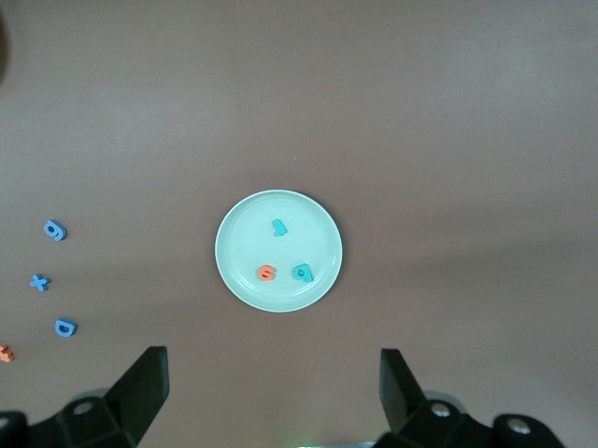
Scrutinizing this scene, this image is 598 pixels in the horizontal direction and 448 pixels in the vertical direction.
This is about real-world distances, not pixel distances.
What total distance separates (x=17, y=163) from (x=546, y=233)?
2.795 feet

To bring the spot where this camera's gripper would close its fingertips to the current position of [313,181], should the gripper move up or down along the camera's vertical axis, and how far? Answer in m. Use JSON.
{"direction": "up", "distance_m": 0.128}

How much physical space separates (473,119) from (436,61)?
101 millimetres

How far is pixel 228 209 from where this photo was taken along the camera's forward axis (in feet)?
1.90

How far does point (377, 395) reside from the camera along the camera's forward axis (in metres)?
0.64

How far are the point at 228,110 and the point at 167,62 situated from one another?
114 millimetres

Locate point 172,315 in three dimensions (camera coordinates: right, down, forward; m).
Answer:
(-0.222, 0.155, 0.621)

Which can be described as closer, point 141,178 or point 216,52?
point 216,52

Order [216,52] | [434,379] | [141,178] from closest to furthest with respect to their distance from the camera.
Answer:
[216,52], [141,178], [434,379]

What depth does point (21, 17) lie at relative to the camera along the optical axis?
53.1 cm

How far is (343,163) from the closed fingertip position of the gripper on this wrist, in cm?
43.0

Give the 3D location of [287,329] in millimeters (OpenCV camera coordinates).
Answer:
(-24, 177, 617)

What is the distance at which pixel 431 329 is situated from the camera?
607mm

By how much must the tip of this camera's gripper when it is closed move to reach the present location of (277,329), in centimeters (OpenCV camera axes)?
(-2.9, 11.9, 45.4)

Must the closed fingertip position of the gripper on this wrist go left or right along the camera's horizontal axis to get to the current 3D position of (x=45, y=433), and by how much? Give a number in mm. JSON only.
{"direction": "left", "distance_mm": 62}

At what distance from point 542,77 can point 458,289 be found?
34.3 centimetres

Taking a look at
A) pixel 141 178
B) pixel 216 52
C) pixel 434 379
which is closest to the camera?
pixel 216 52

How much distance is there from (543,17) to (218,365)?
2.433 ft

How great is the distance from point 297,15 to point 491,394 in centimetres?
69.7

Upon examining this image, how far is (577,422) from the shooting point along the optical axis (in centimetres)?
63.4

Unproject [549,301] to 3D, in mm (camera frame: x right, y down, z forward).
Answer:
(409, 125, 590)

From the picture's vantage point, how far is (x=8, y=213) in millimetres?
593

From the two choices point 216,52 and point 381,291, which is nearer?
point 216,52

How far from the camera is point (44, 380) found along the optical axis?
65.8 centimetres

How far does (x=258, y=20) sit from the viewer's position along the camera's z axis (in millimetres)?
520

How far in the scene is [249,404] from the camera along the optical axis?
65.2cm
